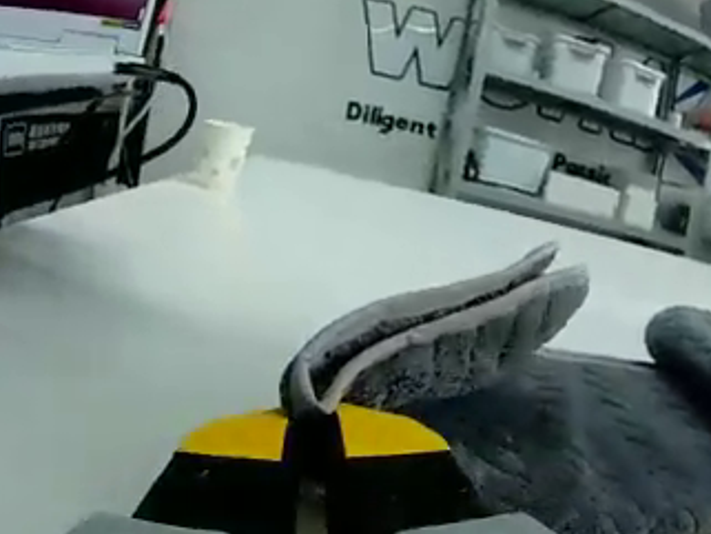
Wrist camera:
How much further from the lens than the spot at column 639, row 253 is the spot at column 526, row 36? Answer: 1.08 m
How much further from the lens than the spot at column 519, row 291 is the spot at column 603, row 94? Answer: 1.88 m
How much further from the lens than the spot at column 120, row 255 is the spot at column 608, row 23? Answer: 1.88 m
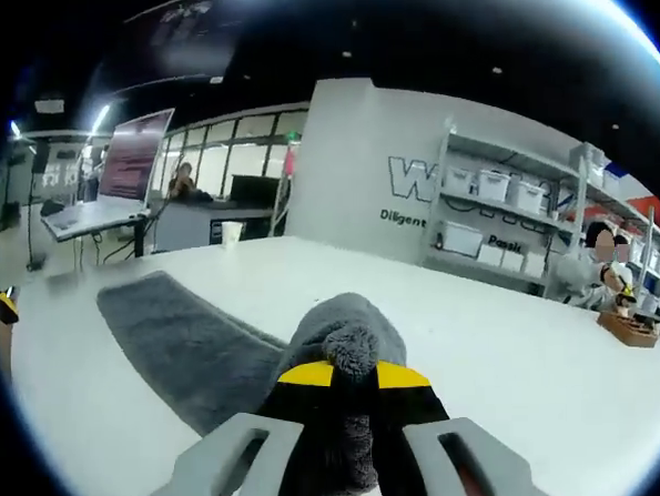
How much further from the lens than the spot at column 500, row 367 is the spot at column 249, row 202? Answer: 2.70 m
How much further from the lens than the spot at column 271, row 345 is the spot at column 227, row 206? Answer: 1.99 m
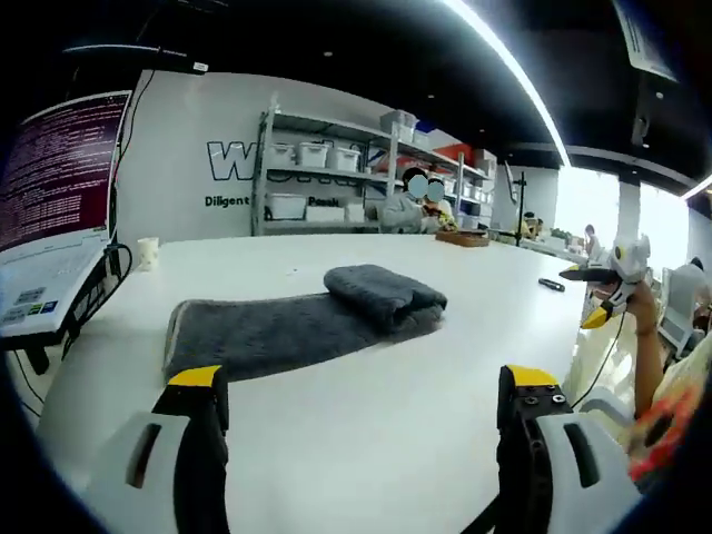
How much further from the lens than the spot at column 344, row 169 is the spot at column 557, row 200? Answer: 1.58 m
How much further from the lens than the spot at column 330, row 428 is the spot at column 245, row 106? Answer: 1.85 m
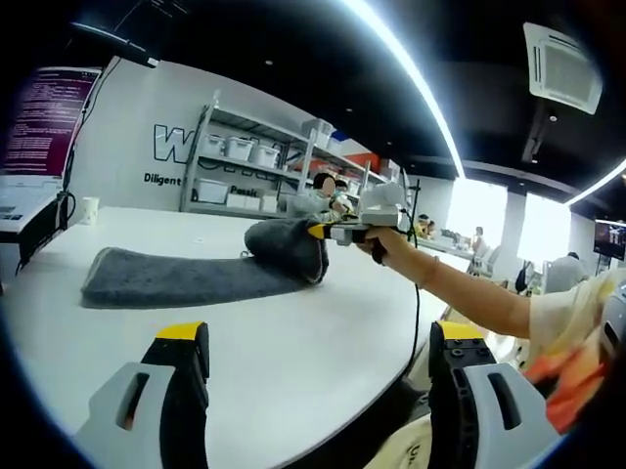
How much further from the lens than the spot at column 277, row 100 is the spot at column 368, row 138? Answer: 1.44 m
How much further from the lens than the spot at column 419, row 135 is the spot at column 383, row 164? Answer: 1.45 m
